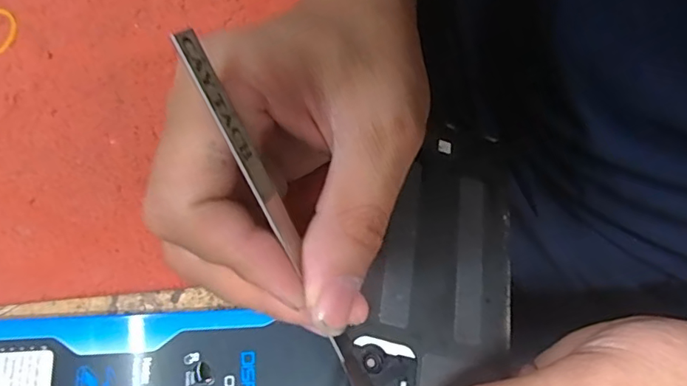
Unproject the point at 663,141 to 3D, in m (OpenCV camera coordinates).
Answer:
(0.176, -0.028, 0.292)

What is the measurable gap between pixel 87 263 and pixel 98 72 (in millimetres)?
95

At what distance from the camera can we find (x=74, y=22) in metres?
0.266

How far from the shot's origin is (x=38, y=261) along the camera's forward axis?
8.88 inches

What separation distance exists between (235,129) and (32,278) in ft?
0.475

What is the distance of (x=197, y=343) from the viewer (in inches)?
8.01

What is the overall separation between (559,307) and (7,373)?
0.326 m

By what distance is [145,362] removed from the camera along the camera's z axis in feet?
0.660

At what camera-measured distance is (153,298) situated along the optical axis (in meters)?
0.224

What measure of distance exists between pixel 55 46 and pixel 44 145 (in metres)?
0.054

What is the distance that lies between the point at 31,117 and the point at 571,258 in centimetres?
34.6

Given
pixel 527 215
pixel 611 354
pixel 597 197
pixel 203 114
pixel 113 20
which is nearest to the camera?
pixel 203 114

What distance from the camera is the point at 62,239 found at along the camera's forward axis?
8.98 inches

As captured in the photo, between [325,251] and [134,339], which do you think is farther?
[134,339]

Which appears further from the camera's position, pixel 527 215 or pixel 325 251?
pixel 527 215

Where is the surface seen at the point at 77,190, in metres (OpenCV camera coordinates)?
(-0.121, -0.001, 0.236)

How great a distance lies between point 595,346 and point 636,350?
1.2 cm

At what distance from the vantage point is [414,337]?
0.666 ft

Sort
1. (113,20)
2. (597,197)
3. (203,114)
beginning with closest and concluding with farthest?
(203,114) → (113,20) → (597,197)

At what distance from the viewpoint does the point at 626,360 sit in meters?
0.165

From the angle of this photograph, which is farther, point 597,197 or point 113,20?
point 597,197

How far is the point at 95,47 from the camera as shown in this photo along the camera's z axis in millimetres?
260

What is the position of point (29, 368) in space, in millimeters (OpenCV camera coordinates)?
(-123, 69, 201)
